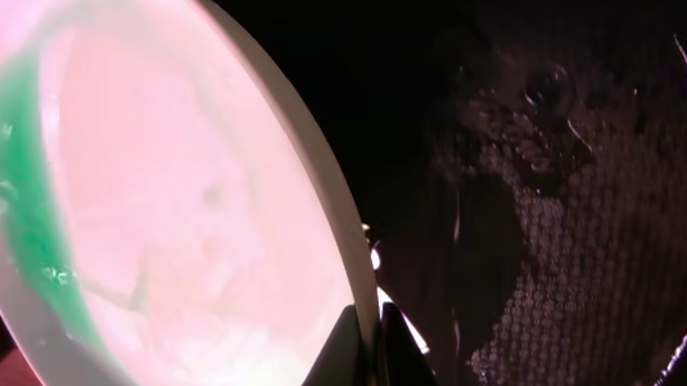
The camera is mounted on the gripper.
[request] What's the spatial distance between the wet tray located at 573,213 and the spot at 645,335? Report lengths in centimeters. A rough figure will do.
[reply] Around 7cm.
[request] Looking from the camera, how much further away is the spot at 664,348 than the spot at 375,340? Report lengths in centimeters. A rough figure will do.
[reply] Around 10cm.
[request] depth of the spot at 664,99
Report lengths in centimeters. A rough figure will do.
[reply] Around 15cm.
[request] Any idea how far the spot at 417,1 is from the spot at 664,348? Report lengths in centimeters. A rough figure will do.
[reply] Around 18cm.
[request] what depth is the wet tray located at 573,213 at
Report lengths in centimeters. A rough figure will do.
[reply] Around 17cm.
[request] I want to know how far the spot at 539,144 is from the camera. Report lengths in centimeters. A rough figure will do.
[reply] Around 17cm.
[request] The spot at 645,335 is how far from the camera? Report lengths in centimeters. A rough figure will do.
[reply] Around 18cm.
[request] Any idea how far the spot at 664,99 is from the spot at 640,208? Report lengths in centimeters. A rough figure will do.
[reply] Around 4cm.
